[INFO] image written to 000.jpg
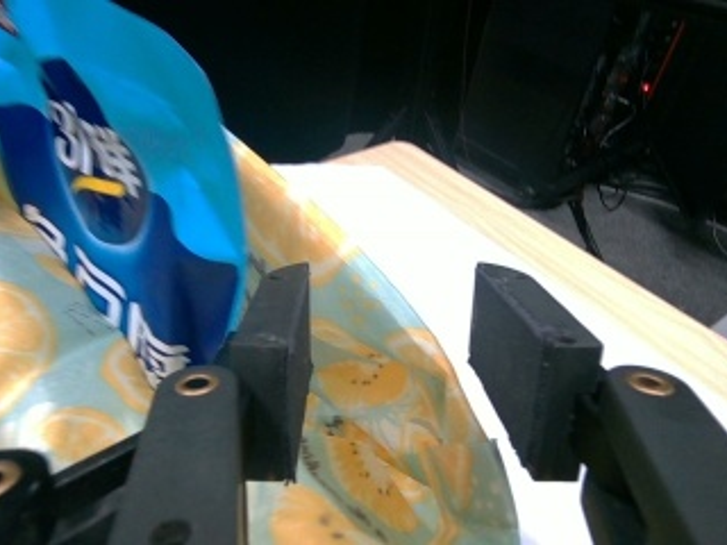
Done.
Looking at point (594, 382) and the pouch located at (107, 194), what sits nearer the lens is point (594, 382).
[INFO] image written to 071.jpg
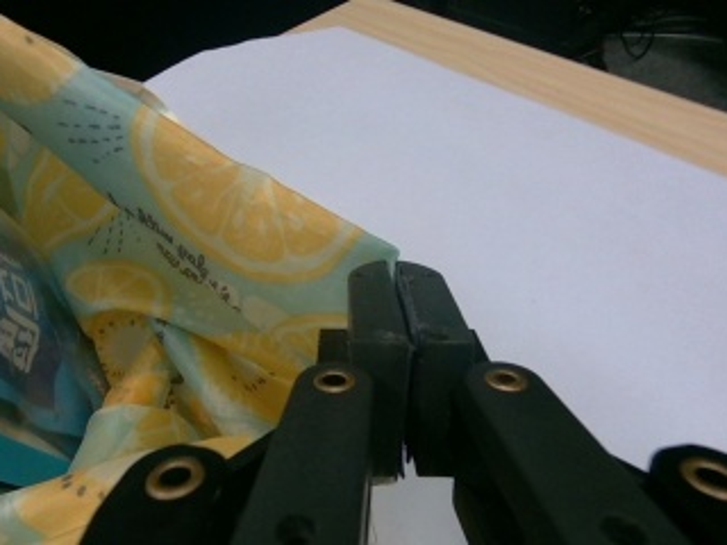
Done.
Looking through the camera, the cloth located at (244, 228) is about five inches away.
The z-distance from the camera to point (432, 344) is three inches.
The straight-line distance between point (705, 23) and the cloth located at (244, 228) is seventy-three inches.
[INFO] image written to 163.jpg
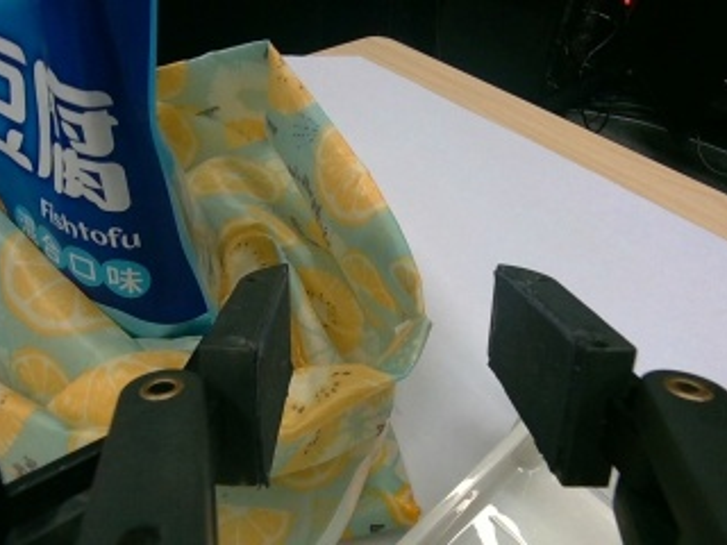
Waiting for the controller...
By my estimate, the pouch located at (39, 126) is five inches from the camera.
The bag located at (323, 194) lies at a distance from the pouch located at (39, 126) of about four inches.
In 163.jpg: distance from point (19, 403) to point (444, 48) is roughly sixty-five inches
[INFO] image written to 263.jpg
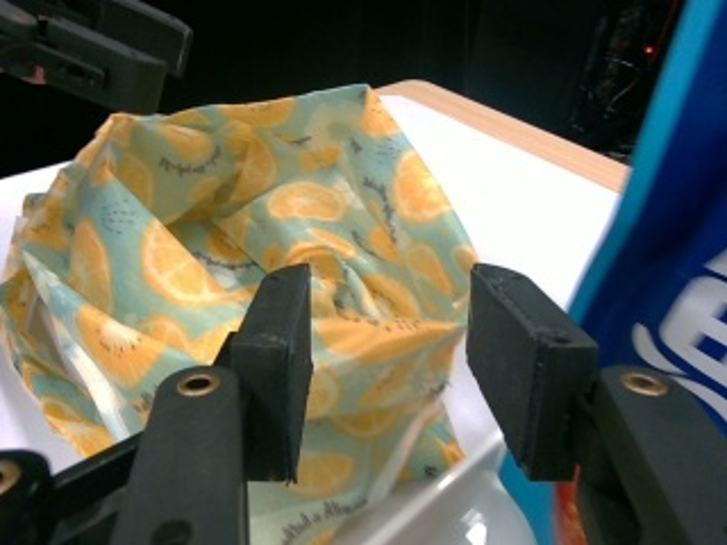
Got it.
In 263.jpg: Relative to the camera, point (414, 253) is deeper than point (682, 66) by five inches.
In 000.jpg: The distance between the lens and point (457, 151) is sixty-seven inches.
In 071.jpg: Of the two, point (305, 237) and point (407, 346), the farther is point (305, 237).
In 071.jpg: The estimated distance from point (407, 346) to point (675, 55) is seventy-three inches.
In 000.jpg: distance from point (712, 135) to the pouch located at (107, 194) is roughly seventy inches
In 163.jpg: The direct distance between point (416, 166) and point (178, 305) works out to ten inches.
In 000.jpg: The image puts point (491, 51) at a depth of fifty-eight inches.
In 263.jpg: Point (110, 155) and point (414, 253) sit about seven inches from each other.
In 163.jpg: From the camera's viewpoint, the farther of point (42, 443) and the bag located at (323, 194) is the bag located at (323, 194).
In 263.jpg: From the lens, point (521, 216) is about fifteen inches away.
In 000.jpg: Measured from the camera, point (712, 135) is fifty-nine inches away.
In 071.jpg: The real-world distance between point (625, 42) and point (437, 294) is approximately seventy-three inches.
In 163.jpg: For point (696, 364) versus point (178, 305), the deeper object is point (696, 364).
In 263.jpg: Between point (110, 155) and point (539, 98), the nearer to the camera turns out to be point (110, 155).
